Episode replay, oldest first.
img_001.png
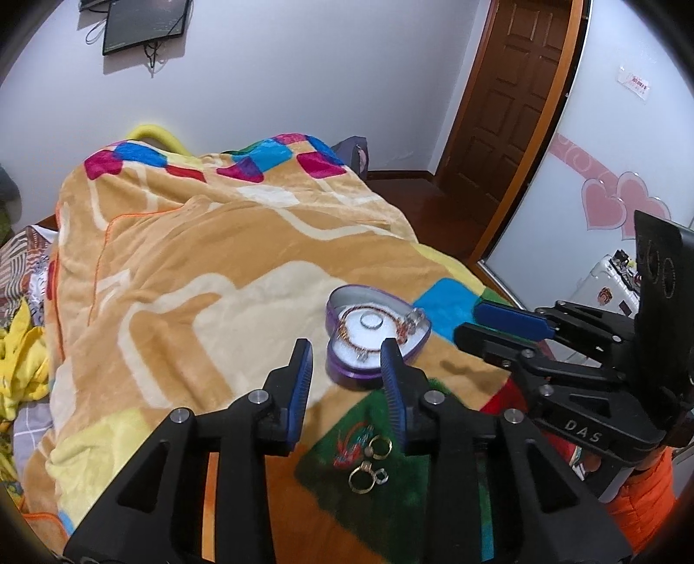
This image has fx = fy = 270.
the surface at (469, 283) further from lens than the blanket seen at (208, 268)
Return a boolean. True
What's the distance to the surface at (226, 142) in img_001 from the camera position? 45.8 inches
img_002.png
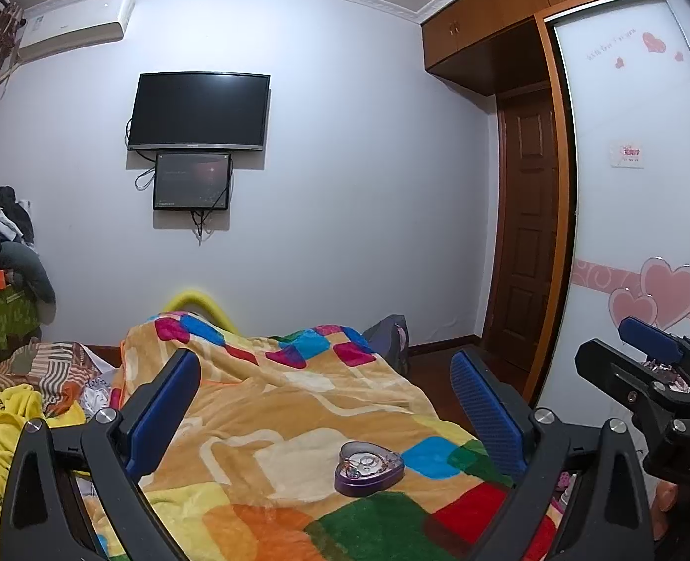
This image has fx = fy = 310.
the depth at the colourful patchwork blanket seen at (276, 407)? 20.2 inches
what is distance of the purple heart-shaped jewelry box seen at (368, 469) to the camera 15.1 inches
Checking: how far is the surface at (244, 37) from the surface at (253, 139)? 27.1 inches
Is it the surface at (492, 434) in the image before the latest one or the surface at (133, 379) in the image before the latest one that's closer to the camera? The surface at (492, 434) in the image before the latest one
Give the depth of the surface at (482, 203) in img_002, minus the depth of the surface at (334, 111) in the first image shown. 30.6 inches
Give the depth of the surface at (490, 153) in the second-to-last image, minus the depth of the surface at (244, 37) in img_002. 12.0 inches
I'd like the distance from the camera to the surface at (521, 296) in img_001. 43.7 inches
